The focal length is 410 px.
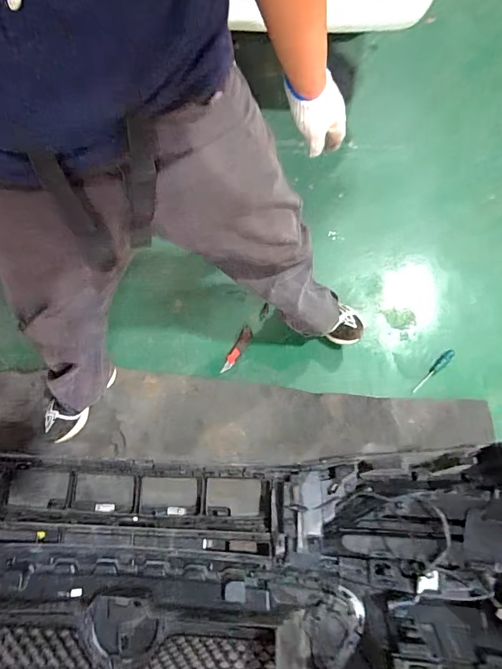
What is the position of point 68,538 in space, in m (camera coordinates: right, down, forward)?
(-0.462, 0.517, 0.992)

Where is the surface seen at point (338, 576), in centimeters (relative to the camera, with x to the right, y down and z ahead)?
(19.9, 56.2, 92.8)

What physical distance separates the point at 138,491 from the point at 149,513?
0.211ft

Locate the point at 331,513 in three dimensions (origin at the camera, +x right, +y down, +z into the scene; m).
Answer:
(0.187, 0.426, 0.956)

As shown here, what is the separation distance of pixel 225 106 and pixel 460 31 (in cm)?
183.7

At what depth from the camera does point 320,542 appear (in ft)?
3.091

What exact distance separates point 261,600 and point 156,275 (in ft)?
3.274

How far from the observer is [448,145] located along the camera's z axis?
163.9 centimetres

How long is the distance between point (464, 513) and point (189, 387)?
75.2 cm

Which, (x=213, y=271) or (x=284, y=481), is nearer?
(x=284, y=481)

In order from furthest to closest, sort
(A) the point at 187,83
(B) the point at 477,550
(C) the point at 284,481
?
(C) the point at 284,481, (B) the point at 477,550, (A) the point at 187,83

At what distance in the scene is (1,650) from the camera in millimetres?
900

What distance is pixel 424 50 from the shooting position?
72.16 inches

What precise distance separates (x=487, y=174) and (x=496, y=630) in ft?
4.718

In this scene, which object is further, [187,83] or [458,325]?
[458,325]

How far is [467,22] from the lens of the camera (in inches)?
72.12

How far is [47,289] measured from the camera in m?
0.611

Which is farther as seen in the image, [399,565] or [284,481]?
[284,481]

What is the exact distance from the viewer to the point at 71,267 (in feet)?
2.031

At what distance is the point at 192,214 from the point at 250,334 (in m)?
0.669

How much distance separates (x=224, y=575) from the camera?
946 millimetres

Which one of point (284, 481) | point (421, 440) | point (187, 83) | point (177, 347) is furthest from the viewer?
point (177, 347)

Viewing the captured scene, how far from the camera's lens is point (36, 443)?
110.9cm
